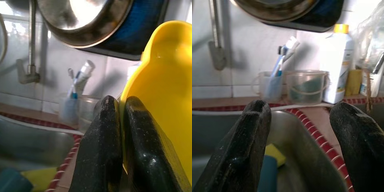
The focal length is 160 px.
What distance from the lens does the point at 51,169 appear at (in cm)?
44.5

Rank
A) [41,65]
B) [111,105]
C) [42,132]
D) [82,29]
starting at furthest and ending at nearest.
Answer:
1. [41,65]
2. [42,132]
3. [82,29]
4. [111,105]

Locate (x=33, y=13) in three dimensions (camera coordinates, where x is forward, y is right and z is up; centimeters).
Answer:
(44.4, -17.0, 22.4)

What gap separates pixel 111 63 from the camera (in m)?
0.459

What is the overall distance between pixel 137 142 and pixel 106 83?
16.42 inches

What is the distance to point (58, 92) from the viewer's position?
1.667ft

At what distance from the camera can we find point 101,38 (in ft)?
1.295

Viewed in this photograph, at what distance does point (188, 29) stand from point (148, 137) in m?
0.103

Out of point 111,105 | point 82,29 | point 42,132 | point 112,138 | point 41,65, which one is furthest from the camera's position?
point 41,65

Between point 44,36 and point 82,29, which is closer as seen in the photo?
point 82,29

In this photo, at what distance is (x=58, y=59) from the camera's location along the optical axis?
1.592ft

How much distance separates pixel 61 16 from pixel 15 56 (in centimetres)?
21.6

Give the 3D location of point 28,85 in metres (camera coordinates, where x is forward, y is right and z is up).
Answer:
(0.524, -0.214, 0.033)

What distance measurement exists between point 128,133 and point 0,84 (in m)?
0.577

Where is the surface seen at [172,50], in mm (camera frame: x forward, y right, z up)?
(136, 67, 40)

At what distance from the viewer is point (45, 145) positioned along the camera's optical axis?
0.448m

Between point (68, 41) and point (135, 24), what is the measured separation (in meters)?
0.174

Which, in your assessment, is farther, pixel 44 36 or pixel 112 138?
pixel 44 36

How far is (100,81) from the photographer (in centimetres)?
47.6

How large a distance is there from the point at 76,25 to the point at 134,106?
347 mm

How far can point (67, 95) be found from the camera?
1.428 feet

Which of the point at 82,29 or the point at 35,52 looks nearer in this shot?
the point at 82,29

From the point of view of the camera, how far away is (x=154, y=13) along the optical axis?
369 mm
